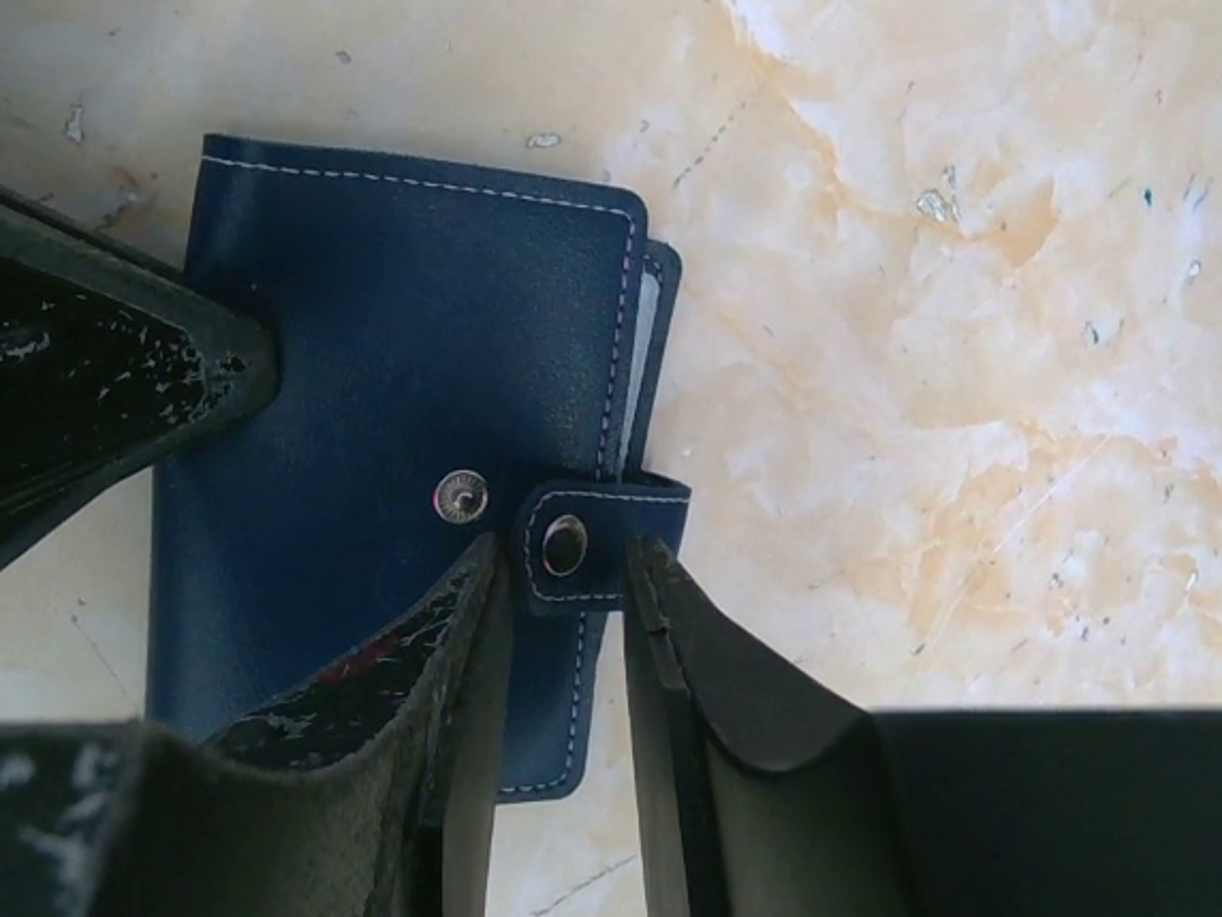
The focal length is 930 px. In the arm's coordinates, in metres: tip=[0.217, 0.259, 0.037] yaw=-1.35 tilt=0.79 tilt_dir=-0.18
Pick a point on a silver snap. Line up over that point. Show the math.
Silver snap: pixel (458, 501)
Going straight down, the gripper lands at: (566, 547)
Offset right in the image ~ -0.017 m
Offset up in the image ~ 0.008 m
Image right, in the arm's axes = (cos(yaw), sin(yaw)) = (cos(-1.35), sin(-1.35)) = (0.219, -0.976)
Image up, in the arm's axes = (-sin(yaw), cos(yaw)) = (0.976, 0.219)
Move = offset right * image right + offset up * image up = -0.017 * (0.219, -0.976) + 0.008 * (0.976, 0.219) = (0.004, 0.018) m
Goal = tip + move = (0.217, 0.259) + (0.004, 0.018) = (0.221, 0.277) m
Distance to move = sqrt(0.004**2 + 0.018**2) = 0.018 m
Lined up already (within 0.02 m)? 0.018 < 0.02, so yes
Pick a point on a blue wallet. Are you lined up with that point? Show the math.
Blue wallet: pixel (458, 287)
Going straight down, the gripper lands at: (566, 547)
Offset right in the image ~ -0.017 m
Offset up in the image ~ 0.042 m
Image right, in the arm's axes = (cos(yaw), sin(yaw)) = (cos(-1.35), sin(-1.35)) = (0.219, -0.976)
Image up, in the arm's axes = (-sin(yaw), cos(yaw)) = (0.976, 0.219)
Move = offset right * image right + offset up * image up = -0.017 * (0.219, -0.976) + 0.042 * (0.976, 0.219) = (0.037, 0.026) m
Goal = tip + move = (0.217, 0.259) + (0.037, 0.026) = (0.254, 0.285) m
Distance to move = sqrt(0.037**2 + 0.026**2) = 0.045 m
Lined up (within 0.02 m)? 0.045 >= 0.02, so no
